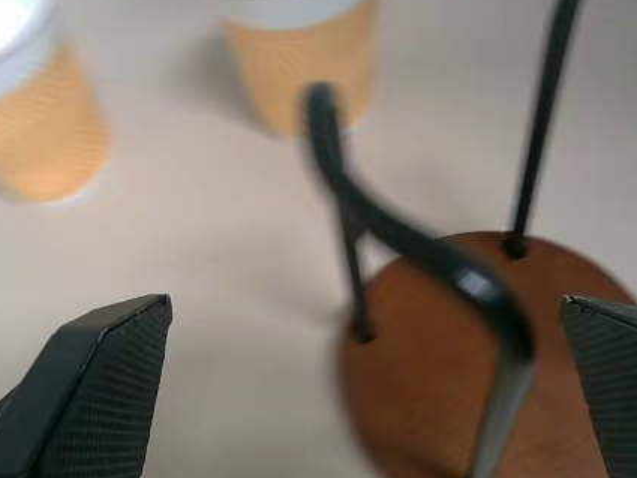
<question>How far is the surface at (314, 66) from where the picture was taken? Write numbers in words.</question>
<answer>ten inches</answer>
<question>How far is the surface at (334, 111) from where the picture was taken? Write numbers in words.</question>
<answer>four inches</answer>
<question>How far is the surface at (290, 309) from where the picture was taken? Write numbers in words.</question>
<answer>nine inches</answer>
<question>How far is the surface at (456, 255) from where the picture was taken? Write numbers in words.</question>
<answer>four inches</answer>
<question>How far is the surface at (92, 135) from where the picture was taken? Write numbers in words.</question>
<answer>eleven inches</answer>
